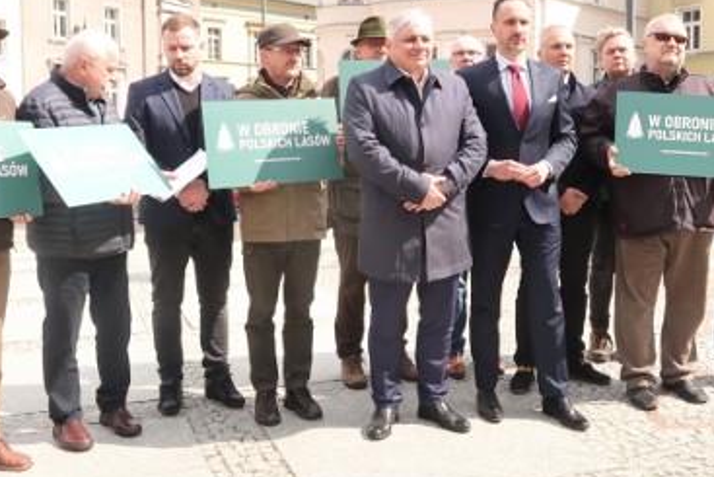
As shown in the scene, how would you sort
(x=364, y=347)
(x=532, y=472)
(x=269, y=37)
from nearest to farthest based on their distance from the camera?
(x=532, y=472) → (x=269, y=37) → (x=364, y=347)

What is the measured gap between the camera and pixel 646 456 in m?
4.32

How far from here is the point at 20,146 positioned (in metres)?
4.20

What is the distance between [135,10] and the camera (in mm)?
42175

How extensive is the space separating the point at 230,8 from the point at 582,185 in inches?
2086

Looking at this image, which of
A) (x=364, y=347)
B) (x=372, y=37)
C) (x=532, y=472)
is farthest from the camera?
(x=364, y=347)

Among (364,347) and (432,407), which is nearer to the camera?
(432,407)

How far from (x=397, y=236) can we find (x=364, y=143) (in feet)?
1.86

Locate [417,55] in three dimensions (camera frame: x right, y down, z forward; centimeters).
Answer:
(34, -102, 449)

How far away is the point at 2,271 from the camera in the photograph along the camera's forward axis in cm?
431

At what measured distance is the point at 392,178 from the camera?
4330 millimetres

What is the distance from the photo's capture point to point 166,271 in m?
5.08

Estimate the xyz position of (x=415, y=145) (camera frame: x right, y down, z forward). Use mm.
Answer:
(327, -522, 4498)

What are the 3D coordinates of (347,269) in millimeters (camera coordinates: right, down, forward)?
(-66, 219, 5812)

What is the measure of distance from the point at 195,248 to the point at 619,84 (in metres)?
2.91

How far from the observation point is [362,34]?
231 inches

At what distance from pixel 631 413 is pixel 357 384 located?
1.81 metres

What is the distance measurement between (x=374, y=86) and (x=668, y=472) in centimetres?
254

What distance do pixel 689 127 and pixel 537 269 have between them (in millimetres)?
1275

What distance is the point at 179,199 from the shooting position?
4.79 meters

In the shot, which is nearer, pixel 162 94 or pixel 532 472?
pixel 532 472

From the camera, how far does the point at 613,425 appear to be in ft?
15.8

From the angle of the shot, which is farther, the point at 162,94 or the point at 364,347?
the point at 364,347
